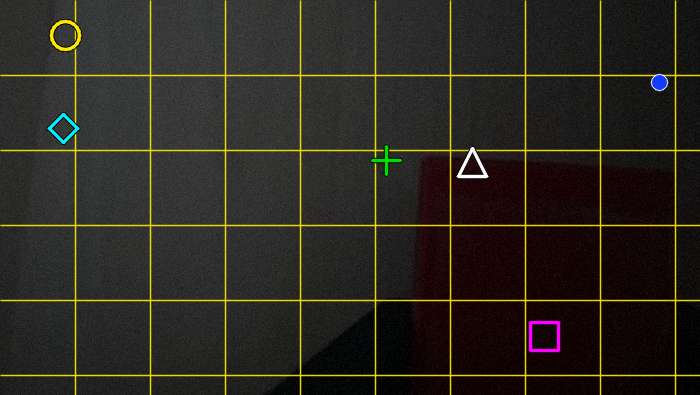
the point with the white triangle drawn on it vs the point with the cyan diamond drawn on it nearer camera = the point with the white triangle drawn on it
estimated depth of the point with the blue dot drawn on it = 0.11 m
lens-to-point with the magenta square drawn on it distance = 0.09 m
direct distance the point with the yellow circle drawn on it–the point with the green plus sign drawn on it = 0.05 m
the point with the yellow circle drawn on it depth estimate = 0.12 m
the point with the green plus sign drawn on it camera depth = 0.11 m
